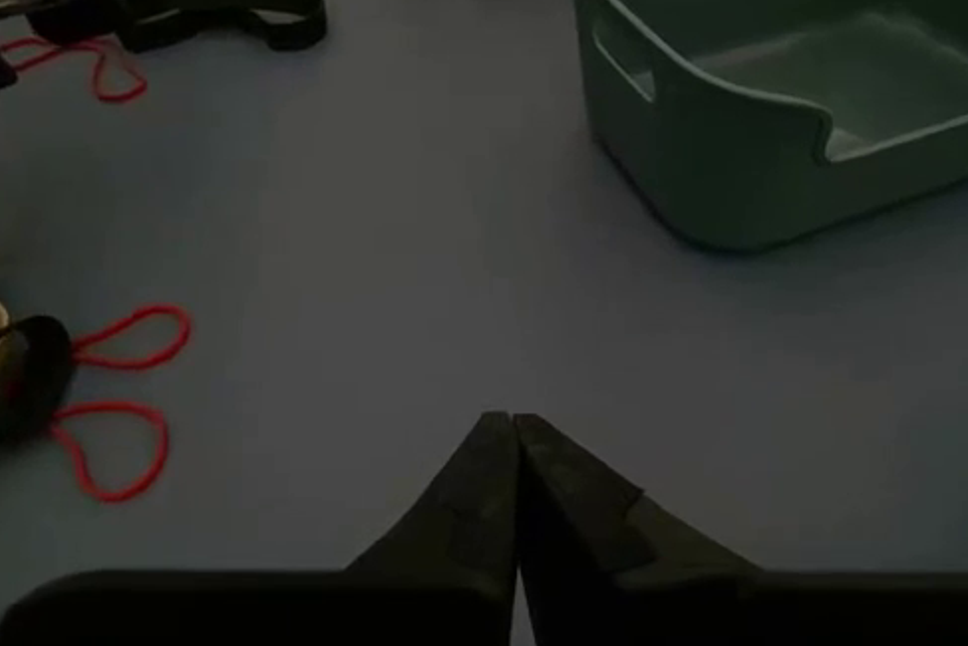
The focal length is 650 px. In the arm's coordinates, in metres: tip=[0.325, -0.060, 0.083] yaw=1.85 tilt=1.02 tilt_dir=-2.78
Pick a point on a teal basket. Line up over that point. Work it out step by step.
Teal basket: pixel (889, 120)
Spot straight below the gripper: (536, 596)
Gap right in the image ≈ 0.170 m
Gap up in the image ≈ 0.197 m
Image right, in the arm's axes = (cos(yaw), sin(yaw)) = (cos(1.85), sin(1.85)) = (-0.276, 0.961)
Image up, in the arm's axes = (-sin(yaw), cos(yaw)) = (-0.961, -0.276)
Move = gap right × image right + gap up × image up = 0.170 × (-0.276, 0.961) + 0.197 × (-0.961, -0.276) = (-0.236, 0.109) m
Target = tip + move = (0.325, -0.060) + (-0.236, 0.109) = (0.089, 0.049) m
Distance to move = √((-0.236)² + 0.109²) = 0.260 m
Lined up already (within 0.02 m)? 0.260 ≥ 0.02, so no
